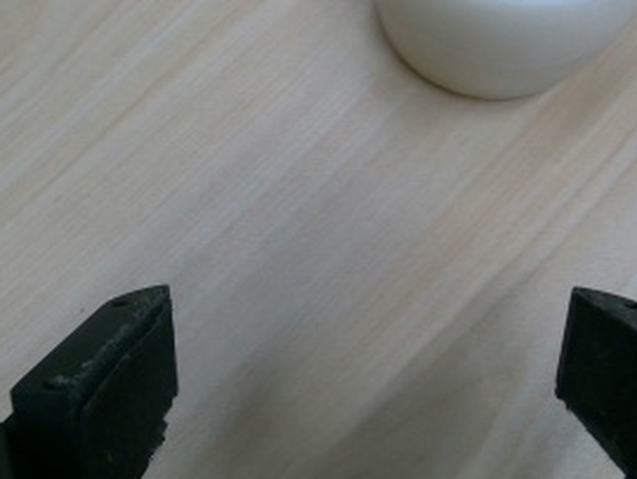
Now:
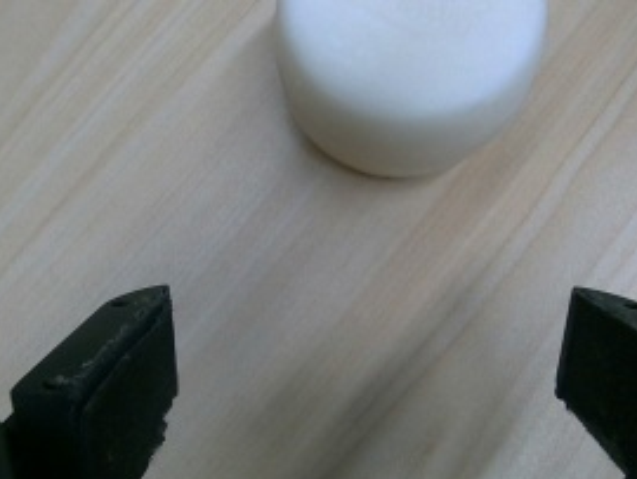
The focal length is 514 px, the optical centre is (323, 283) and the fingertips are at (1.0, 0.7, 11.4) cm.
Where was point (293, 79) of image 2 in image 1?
out of view
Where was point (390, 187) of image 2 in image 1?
[478, 110]
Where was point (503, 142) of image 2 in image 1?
[610, 58]
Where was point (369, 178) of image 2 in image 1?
[458, 98]
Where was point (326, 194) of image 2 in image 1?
[408, 115]
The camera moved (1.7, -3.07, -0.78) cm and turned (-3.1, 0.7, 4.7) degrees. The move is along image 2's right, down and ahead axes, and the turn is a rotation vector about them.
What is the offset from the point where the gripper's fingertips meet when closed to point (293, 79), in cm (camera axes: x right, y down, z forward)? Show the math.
Match in image 1: out of view, so can't triangulate
Depth ≈ 11.9 cm
Right of the camera = (x - centre x) · depth / focal length = (293 - 323) · 11.9 / 514 = -0.7 cm
Down from the camera = (y - centre y) · depth / focal length = (79 - 283) · 11.9 / 514 = -4.7 cm
From the fingertips = (right, down, depth) - fingertips = (-0.7, -4.7, 11.9) - (1.0, 0.7, 11.4) = (-1.7, -5.4, 0.5) cm
Between the fingers? no
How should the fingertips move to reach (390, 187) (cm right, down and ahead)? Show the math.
Match in image 1: (478, 110)
Lens distortion: small
Without the rotation = (478, 110) rotated by (3.1, -0.7, -4.7) degrees = (458, 67)
Shift in y = 67 - 187 = -120 px
Pixels from centre = 67 - 283 = -216 px
Depth = (focal length · move down - pixels from centre · move ahead) / shift = (514 · (-3.07) - (-216) · (-0.78)) / (-120) = (-1577.98 - 168.48) / (-120) = -1746.46 / (-120) = 14.6 cm
Right of the camera = (x - centre x) · depth / focal length = (390 - 323) · 14.6 / 514 = 1.9 cm
Down from the camera = (y - centre y) · depth / focal length = (187 - 283) · 14.6 / 514 = -2.7 cm
From the fingertips = (right, down, depth) - fingertips = (1.9, -2.7, 14.6) - (1.0, 0.7, 11.4) = (0.9, -3.4, 3.2) cm
Between the fingers? no
